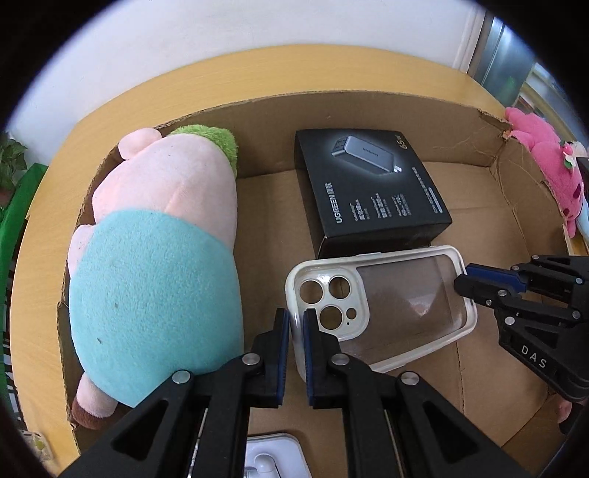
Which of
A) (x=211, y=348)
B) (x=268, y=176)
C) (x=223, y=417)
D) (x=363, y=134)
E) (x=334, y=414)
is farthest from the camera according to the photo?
(x=268, y=176)

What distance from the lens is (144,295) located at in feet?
0.230

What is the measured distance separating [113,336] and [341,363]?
0.288ft

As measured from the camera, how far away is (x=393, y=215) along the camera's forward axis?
0.133 m

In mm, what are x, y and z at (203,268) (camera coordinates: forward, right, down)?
(91, -39, 6)

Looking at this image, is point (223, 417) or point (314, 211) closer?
point (223, 417)

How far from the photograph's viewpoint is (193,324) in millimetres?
80

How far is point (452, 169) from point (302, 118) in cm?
18.4

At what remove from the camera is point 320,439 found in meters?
0.117

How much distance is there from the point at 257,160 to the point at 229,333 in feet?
0.530

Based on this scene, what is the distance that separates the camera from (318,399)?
6.4 centimetres

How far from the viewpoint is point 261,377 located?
0.072 meters

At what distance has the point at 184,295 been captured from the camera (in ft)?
0.263

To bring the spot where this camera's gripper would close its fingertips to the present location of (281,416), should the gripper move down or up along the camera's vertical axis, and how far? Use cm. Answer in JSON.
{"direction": "down", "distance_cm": 7.6}

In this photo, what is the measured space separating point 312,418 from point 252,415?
41 millimetres

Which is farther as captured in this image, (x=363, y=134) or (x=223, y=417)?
(x=363, y=134)

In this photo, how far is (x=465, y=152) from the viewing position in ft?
0.688

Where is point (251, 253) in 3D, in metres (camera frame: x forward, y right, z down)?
(0.170, -0.033, 0.000)

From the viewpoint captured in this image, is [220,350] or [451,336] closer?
[220,350]

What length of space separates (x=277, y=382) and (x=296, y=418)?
3.39 inches

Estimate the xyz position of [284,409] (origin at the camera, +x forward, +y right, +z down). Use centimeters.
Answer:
(12.7, -0.7, 10.5)

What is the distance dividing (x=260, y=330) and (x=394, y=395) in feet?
0.343

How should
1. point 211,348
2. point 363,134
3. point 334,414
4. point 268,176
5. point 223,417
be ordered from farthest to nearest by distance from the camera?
1. point 268,176
2. point 363,134
3. point 334,414
4. point 211,348
5. point 223,417

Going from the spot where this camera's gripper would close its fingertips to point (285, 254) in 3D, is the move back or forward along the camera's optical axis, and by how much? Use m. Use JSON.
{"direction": "forward", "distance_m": 0.038}

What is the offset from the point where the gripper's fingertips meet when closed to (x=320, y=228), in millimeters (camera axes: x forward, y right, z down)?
(3, 15, -50)

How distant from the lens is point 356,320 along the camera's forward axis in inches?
5.25

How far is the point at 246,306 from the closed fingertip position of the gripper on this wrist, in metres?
0.042
